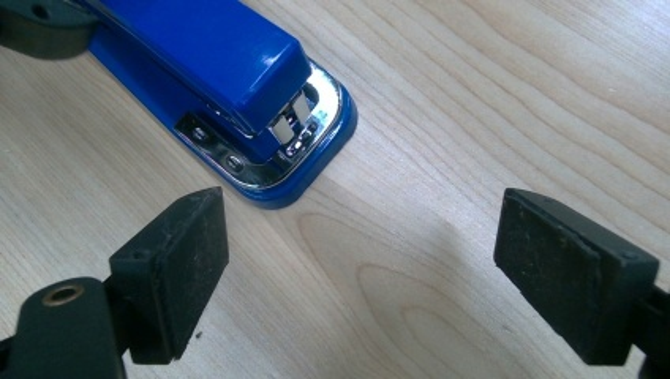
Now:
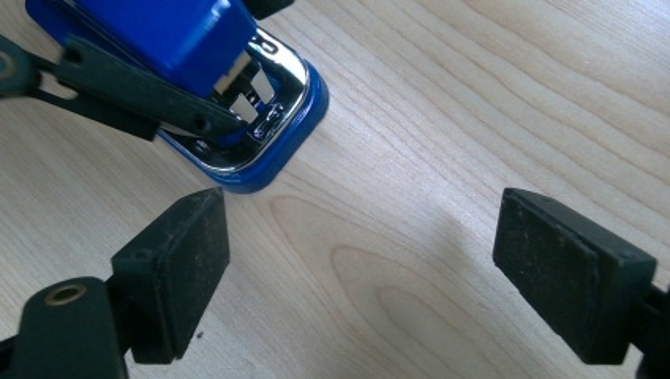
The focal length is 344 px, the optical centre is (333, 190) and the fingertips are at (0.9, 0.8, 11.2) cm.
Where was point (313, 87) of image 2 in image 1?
[344, 107]
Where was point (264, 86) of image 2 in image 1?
[303, 108]
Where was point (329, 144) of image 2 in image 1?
[357, 163]
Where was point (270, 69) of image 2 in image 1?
[306, 90]
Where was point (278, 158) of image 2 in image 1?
[307, 176]
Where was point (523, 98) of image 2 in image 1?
[548, 123]
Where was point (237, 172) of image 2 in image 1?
[268, 189]
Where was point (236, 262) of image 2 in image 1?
[261, 276]
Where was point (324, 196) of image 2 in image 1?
[351, 214]
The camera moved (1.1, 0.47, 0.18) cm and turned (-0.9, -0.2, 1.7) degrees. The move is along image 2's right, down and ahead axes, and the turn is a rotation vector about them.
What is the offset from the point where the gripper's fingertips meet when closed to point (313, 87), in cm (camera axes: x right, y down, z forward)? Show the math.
Match in image 1: (344, 107)
Lens distortion: small
Without the rotation = (344, 107) rotated by (0.9, 0.2, -1.7) degrees = (343, 101)
Parallax in x = 343 − 313 = 30 px
Pixels from centre = 343 − 333 = 10 px
Depth = (focal length × move right − pixels from centre × move ahead) ÷ parallax = (344 × 1.1 − 10 × 0.18) ÷ 30 = (378.4 − 1.8) ÷ 30 = 376.6 ÷ 30 = 12.6 cm
Right of the camera = (x − centre x) × depth ÷ focal length = (313 − 333) × 12.6 ÷ 344 = -0.7 cm
Down from the camera = (y − centre y) × depth ÷ focal length = (87 − 190) × 12.6 ÷ 344 = -3.8 cm
Offset = (right, down, depth) − fingertips = (-0.7, -3.8, 12.6) − (0.9, 0.8, 11.2) = (-1.6, -4.6, 1.4) cm
Is that point where the fingertips would close? no
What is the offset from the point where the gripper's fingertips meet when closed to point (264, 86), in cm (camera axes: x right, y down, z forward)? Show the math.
Match in image 1: (303, 108)
Lens distortion: small
Without the rotation = (303, 108) rotated by (0.9, 0.2, -1.7) degrees = (302, 103)
Parallax in x = 302 − 264 = 38 px
Pixels from centre = 302 − 333 = -31 px
Depth = (focal length × move right − pixels from centre × move ahead) ÷ parallax = (344 × 1.1 − (-31) × 0.18) ÷ 38 = (378.4 − (-5.58)) ÷ 38 = 383.98 ÷ 38 = 10.1 cm
Right of the camera = (x − centre x) × depth ÷ focal length = (264 − 333) × 10.1 ÷ 344 = -2.0 cm
Down from the camera = (y − centre y) × depth ÷ focal length = (86 − 190) × 10.1 ÷ 344 = -3.1 cm
Offset = (right, down, depth) − fingertips = (-2.0, -3.1, 10.1) − (0.9, 0.8, 11.2) = (-2.9, -3.9, -1.1) cm
Is that point where the fingertips would close? no
